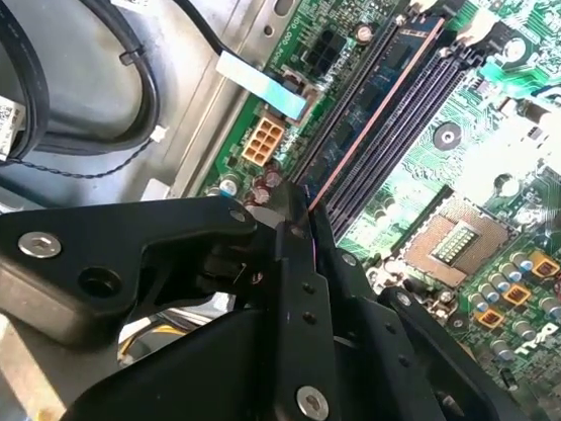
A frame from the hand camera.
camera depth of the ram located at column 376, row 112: 6.2in
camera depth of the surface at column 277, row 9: 6.3in
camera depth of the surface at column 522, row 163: 6.8in
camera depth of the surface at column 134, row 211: 3.6in
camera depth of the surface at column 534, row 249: 7.5in
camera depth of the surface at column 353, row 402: 2.9in
